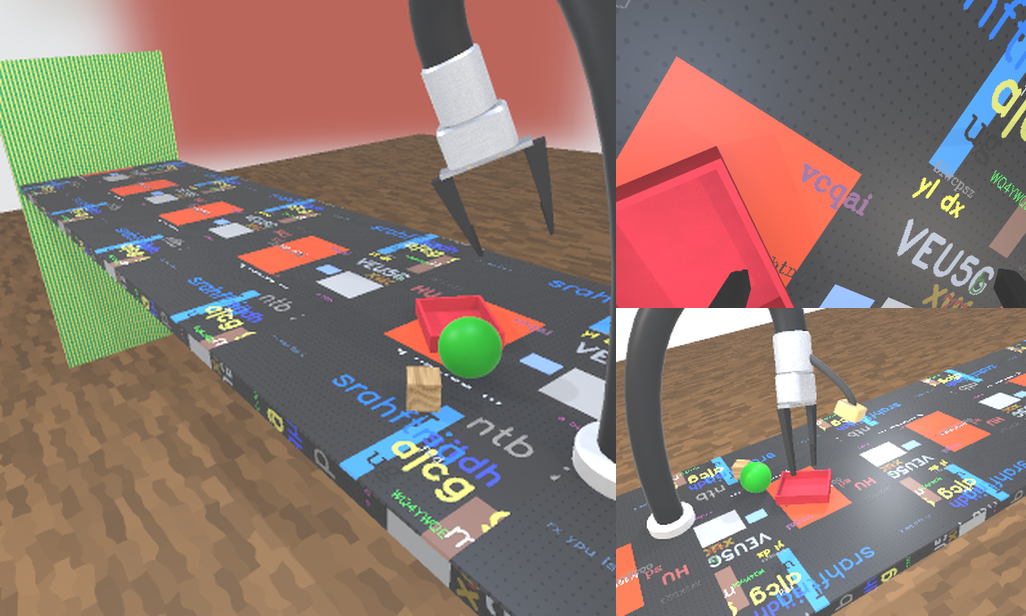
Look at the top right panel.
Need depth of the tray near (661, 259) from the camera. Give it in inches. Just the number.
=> 7.6
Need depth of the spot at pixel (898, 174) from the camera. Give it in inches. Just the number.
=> 9.1
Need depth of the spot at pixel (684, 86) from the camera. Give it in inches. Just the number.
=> 7.0
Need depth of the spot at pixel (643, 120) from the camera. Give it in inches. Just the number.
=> 6.9
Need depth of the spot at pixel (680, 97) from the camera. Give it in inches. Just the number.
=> 7.0
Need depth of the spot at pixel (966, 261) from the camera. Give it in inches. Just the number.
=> 11.0
